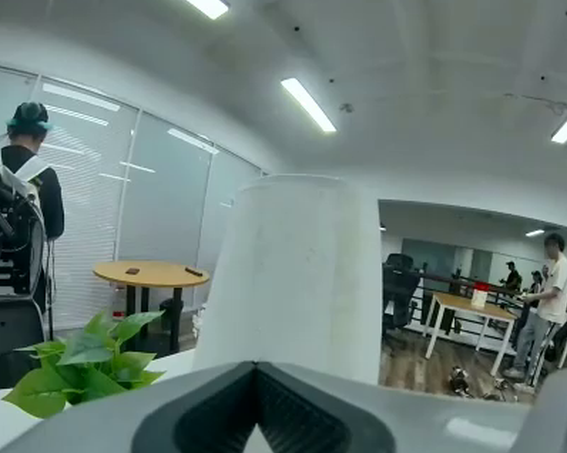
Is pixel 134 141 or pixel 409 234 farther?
pixel 409 234

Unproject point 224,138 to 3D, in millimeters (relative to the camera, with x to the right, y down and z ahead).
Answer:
(-796, -1247, 2870)

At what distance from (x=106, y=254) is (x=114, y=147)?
1.067 metres

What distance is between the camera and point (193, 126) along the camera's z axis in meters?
2.423

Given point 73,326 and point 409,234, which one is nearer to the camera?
point 73,326

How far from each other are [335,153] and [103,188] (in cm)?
364.1

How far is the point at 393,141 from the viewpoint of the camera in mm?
3468

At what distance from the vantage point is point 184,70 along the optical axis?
2.209 m

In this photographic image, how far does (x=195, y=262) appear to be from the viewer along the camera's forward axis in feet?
8.497

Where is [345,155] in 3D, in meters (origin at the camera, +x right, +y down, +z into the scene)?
(1.126, -1.279, 3.860)

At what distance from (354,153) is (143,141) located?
3.298 m

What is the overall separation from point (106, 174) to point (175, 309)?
1.463 meters

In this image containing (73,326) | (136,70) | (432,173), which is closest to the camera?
(73,326)

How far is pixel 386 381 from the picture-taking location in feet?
5.213

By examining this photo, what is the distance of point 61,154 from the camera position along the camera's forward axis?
127.2 cm

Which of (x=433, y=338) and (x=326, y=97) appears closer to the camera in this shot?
(x=433, y=338)

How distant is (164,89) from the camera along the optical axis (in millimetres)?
2046

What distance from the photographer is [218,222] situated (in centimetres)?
288.9

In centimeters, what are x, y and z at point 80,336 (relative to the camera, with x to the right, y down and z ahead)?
(-25.9, 13.7, 17.9)

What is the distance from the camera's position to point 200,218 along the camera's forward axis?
103.11 inches

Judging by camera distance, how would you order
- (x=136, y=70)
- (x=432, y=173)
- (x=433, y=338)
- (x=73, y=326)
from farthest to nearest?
(x=432, y=173) → (x=433, y=338) → (x=136, y=70) → (x=73, y=326)

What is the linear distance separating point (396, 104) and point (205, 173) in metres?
2.991

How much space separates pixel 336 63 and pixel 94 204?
3306 mm
